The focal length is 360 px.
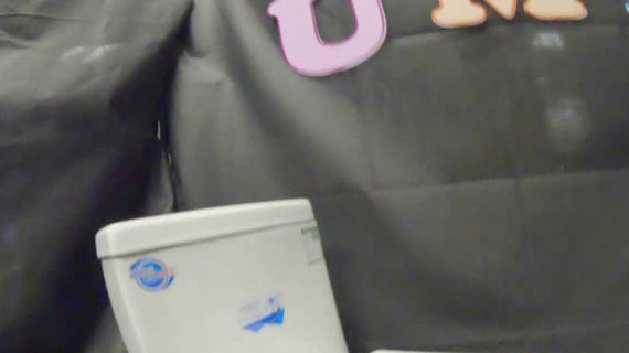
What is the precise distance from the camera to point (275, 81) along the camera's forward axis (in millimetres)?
823

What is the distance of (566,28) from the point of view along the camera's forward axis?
0.557m

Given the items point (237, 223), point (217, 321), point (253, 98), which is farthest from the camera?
point (253, 98)

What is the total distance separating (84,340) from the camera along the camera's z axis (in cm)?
52.2

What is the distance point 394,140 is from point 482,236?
0.277 meters

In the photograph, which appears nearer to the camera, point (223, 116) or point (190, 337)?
point (190, 337)

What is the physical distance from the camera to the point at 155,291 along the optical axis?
0.364 meters

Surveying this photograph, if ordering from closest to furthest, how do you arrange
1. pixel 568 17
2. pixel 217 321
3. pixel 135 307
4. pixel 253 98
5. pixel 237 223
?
pixel 135 307 < pixel 217 321 < pixel 237 223 < pixel 568 17 < pixel 253 98

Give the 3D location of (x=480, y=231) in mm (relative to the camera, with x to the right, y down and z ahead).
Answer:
(312, 112, 623)

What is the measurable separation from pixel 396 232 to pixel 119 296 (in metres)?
0.518

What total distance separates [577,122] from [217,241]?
2.199ft

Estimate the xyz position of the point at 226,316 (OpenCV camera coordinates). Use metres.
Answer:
(-0.116, 0.191, 0.410)

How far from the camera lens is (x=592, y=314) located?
0.507m

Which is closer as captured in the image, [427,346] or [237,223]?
[237,223]

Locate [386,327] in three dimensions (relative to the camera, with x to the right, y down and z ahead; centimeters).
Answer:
(14.3, 35.6, 67.6)

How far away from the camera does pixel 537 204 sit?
58.5cm

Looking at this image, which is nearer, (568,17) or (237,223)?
(237,223)

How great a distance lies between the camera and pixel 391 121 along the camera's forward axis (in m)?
0.711

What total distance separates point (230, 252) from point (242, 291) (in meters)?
0.061

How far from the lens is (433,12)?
65.5 centimetres

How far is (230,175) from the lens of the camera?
0.846 meters

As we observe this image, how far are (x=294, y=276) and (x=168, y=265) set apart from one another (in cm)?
19.7

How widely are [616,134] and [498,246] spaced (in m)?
0.367
